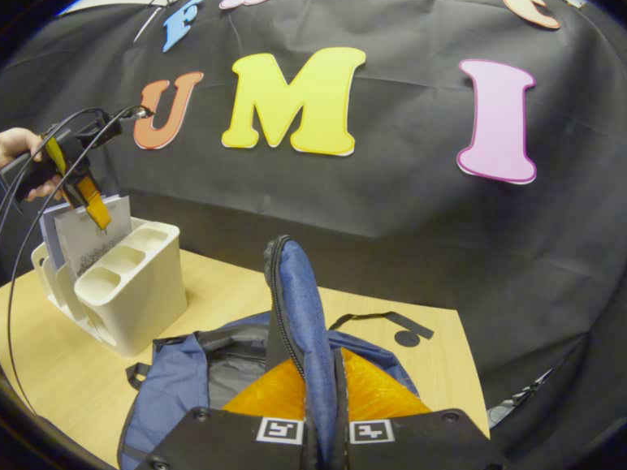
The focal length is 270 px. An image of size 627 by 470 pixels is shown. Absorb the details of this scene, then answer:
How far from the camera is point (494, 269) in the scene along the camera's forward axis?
45.4 cm

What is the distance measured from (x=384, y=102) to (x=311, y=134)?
173mm

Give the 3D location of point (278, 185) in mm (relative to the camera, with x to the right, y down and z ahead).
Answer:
(-80, -129, 595)

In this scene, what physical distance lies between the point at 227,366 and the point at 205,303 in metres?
0.221

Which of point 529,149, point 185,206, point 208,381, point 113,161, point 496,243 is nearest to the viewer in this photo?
point 208,381

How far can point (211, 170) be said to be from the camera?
2.156 feet

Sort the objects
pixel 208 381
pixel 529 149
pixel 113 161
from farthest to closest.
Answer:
pixel 113 161 > pixel 529 149 > pixel 208 381

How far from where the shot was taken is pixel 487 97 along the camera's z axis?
35.9 cm

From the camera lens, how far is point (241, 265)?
0.695 m

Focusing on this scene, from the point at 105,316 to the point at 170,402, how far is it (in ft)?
0.521

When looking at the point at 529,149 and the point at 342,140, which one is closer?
the point at 529,149

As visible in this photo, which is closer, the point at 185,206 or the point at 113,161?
the point at 185,206

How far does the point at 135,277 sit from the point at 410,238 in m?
0.500

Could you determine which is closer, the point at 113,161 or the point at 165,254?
the point at 165,254

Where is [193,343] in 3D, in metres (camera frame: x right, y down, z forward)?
(-0.190, 0.188, 0.353)

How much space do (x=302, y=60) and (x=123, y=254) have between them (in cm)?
60.1

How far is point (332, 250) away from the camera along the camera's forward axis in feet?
1.909

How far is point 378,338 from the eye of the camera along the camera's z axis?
467mm

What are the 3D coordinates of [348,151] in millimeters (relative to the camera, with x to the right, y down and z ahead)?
(70, -194, 517)

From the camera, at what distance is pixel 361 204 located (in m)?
0.530

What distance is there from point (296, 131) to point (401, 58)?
299mm

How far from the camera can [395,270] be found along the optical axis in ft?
1.793

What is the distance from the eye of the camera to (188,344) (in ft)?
1.161
